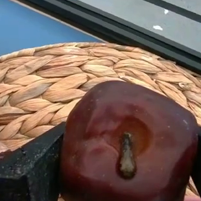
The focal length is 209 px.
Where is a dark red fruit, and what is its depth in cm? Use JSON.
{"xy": [129, 147], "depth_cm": 7.7}
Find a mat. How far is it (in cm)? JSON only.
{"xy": [57, 86], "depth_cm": 18.0}
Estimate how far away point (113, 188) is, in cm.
7.3
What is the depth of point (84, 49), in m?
0.20
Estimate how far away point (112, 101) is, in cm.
8.3
